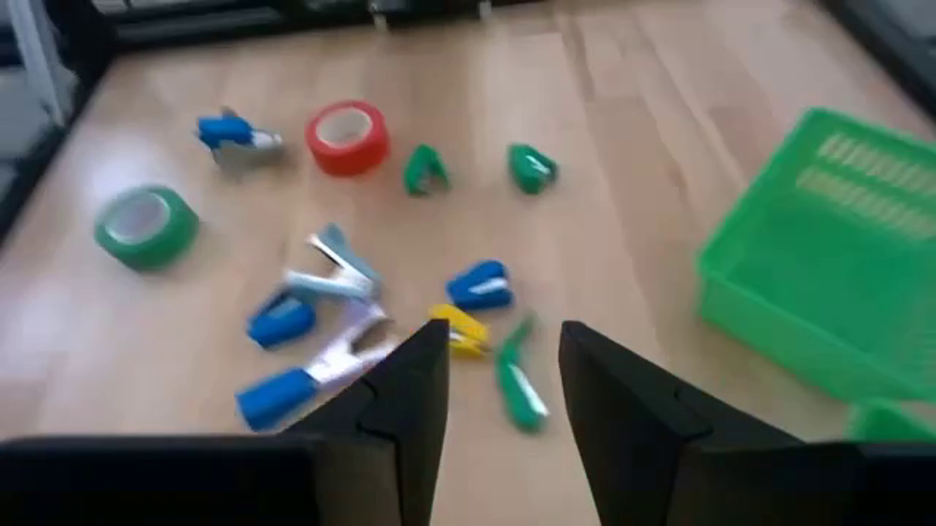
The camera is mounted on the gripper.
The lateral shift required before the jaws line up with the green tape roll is 238 millimetres left.
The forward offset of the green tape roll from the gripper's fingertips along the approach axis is 229 millimetres.
